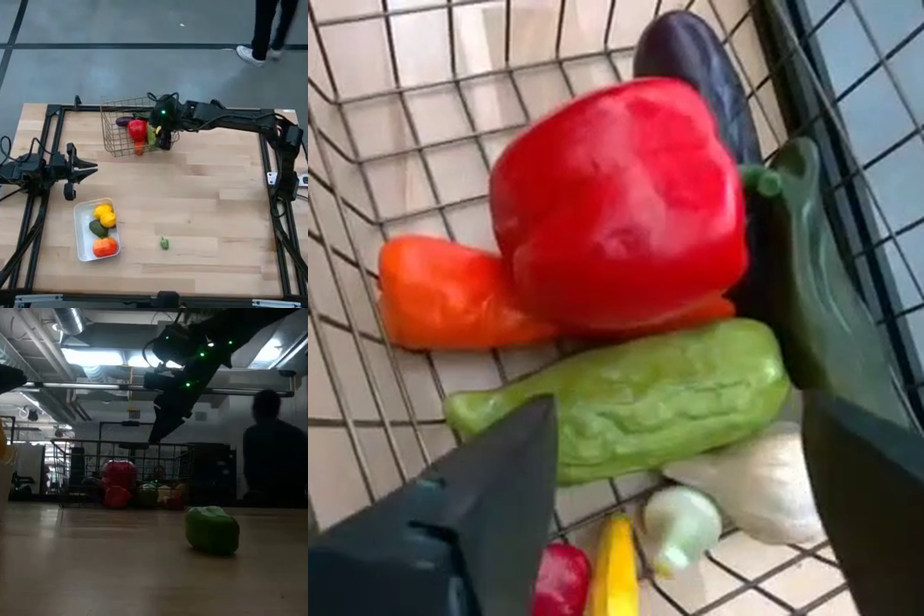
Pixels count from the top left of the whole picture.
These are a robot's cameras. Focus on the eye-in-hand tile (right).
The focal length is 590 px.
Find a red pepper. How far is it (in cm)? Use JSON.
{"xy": [619, 199], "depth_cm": 17.4}
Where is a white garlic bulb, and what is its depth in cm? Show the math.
Pixel: (765, 492)
Endpoints: (730, 446), (767, 542)
Span in pixels = √((767 − 730)² + (542 − 446)²) = 103 px
Physical span ≈ 4.0 cm
Depth = focal length × physical span / span in pixels = 590 × 4.0 / 103 = 22.9 cm
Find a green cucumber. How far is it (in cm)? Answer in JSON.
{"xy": [619, 402], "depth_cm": 20.6}
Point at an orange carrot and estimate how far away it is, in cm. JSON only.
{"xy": [447, 297], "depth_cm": 20.8}
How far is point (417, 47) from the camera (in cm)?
27.7
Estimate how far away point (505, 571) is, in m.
0.077
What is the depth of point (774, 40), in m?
0.329
